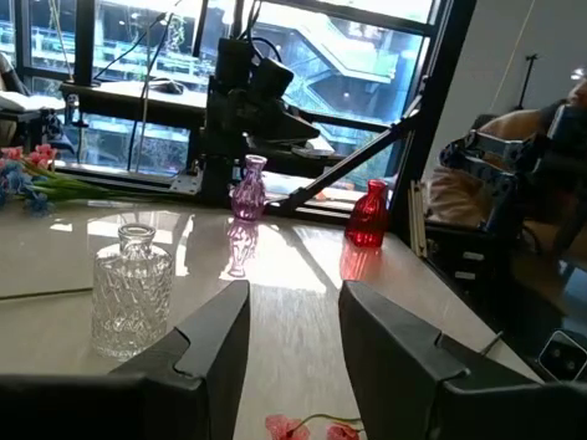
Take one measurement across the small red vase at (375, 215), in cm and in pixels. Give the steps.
True span ≈ 6.1 cm
Edge pixels: (354, 208), (387, 219)
Span in the image = √((387 - 354)² + (219 - 208)²) = 35 px
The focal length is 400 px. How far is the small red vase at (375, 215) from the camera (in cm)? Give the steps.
Depth = focal length · true span / span in the image = 400 · 6.1 / 35 = 69.7 cm
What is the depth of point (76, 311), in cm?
39.5
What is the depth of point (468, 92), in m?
3.02
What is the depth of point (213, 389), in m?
0.06
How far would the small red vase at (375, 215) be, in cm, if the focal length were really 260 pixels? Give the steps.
Depth = focal length · true span / span in the image = 260 · 6.1 / 35 = 45.3 cm
